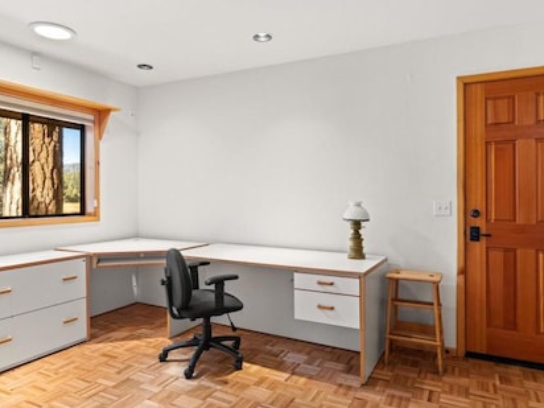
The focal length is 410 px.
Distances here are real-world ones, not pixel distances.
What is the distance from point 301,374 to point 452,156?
2.04m

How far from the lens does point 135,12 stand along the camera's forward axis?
9.58 feet

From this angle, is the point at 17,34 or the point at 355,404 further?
the point at 17,34

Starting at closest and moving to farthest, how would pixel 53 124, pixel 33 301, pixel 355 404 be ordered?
pixel 355 404, pixel 33 301, pixel 53 124

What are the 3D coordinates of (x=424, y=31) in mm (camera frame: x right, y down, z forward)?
(1172, -1325, 3250)

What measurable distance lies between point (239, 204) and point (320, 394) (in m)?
2.11

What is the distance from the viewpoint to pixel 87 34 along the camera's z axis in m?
3.30

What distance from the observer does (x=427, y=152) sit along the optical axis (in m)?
3.34

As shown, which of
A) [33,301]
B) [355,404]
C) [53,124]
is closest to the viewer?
[355,404]

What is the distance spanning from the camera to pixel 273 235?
3.96 m

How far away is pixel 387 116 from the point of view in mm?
3485

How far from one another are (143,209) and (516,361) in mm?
3972

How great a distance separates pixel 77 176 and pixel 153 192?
825 millimetres

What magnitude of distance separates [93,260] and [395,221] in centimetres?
266

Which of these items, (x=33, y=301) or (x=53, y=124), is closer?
(x=33, y=301)

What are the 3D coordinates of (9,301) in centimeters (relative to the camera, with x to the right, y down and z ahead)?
(-190, 71, 285)

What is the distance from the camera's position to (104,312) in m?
4.34

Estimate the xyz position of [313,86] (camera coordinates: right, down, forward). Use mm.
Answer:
(375, -1061, 3782)

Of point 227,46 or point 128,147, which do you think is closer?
point 227,46

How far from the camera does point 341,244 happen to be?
3.61 meters

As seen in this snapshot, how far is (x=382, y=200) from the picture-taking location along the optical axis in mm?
3489

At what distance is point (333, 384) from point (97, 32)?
10.5ft

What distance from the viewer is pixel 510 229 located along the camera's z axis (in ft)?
10.1
